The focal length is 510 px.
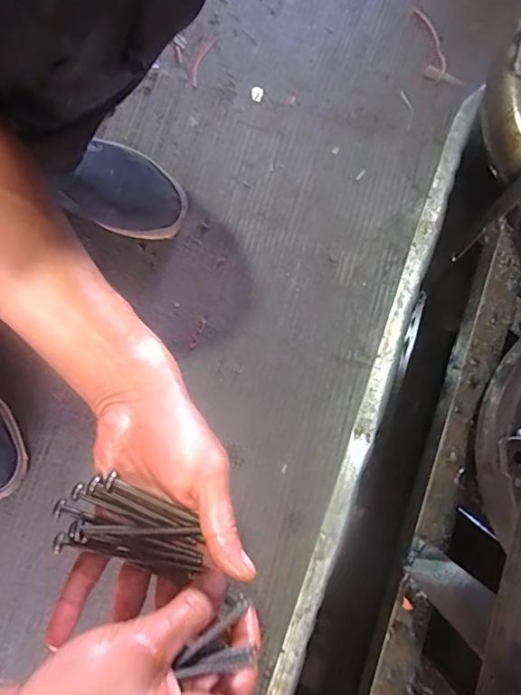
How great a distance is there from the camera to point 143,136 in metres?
0.644

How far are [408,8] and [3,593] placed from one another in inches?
34.23

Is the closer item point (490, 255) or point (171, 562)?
point (171, 562)

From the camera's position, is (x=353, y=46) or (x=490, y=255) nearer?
(x=490, y=255)

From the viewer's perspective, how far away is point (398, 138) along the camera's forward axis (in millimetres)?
640

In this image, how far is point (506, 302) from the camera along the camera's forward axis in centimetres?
40.9

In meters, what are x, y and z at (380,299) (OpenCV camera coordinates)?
(0.139, -0.055, 0.593)

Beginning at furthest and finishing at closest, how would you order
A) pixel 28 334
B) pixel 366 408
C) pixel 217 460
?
pixel 366 408 > pixel 28 334 > pixel 217 460

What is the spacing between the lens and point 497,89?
0.439m

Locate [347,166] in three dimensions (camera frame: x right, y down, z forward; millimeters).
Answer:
(107, -223, 628)

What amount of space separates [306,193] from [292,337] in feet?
0.592

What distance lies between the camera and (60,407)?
576 millimetres

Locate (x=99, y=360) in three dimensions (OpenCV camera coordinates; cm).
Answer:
(-10.5, 0.9, 33.3)

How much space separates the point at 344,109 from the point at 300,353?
12.66 inches

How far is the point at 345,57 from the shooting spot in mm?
665

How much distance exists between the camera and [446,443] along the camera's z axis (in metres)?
0.396

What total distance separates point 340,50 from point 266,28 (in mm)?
105

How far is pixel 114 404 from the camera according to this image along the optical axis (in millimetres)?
328

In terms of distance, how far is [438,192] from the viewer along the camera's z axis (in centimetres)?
49.0

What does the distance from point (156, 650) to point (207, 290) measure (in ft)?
1.352

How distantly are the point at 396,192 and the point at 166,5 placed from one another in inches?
15.94

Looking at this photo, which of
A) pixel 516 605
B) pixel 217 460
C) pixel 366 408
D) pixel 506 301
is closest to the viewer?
pixel 516 605
